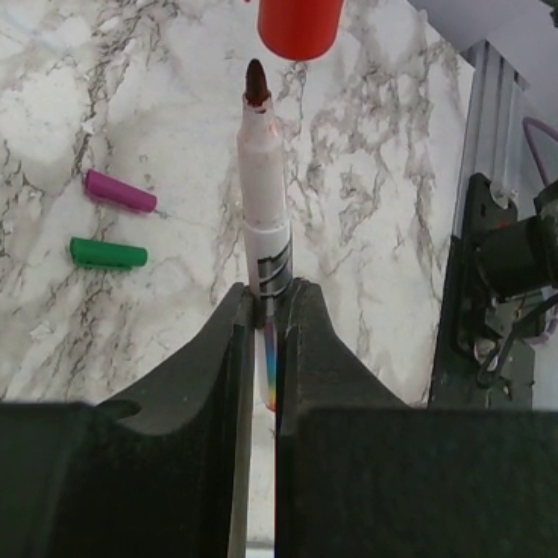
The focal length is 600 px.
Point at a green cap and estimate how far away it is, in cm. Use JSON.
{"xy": [91, 253], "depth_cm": 31.2}
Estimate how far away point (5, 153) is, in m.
0.310
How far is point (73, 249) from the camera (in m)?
0.309
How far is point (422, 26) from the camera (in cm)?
64.4
